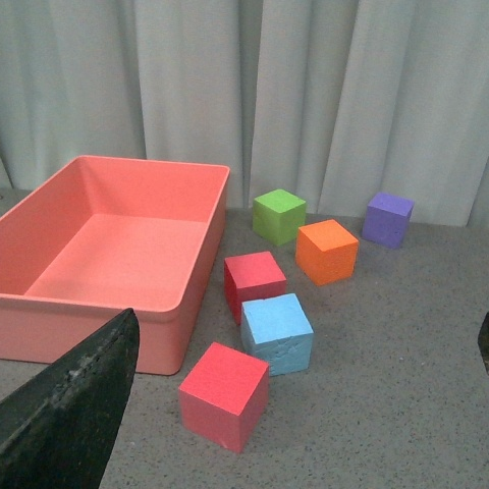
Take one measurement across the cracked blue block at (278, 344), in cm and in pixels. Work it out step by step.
Real size ≈ 8.0 cm
Edge pixels: (270, 298), (284, 373)
Apparent size = √((284 - 270)² + (373 - 298)²) = 76 px
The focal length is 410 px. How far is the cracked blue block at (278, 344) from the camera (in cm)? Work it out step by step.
Distance from the camera = focal length · real size / apparent size = 410 · 8.0 / 76 = 43.2 cm
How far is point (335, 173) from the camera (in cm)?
66.9
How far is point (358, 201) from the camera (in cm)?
69.9
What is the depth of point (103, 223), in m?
0.654
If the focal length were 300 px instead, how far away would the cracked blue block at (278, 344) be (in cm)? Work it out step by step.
Distance from the camera = focal length · real size / apparent size = 300 · 8.0 / 76 = 31.6 cm
